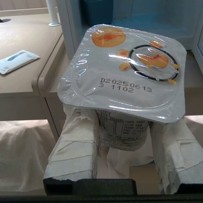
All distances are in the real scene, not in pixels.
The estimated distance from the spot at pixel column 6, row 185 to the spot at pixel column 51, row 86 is 59 cm.
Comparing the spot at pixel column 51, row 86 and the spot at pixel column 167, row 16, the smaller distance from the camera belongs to the spot at pixel column 51, row 86.
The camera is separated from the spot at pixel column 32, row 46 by 65 cm.
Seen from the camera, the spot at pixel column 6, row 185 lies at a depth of 79 cm.
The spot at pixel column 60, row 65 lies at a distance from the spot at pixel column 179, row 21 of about 37 cm.
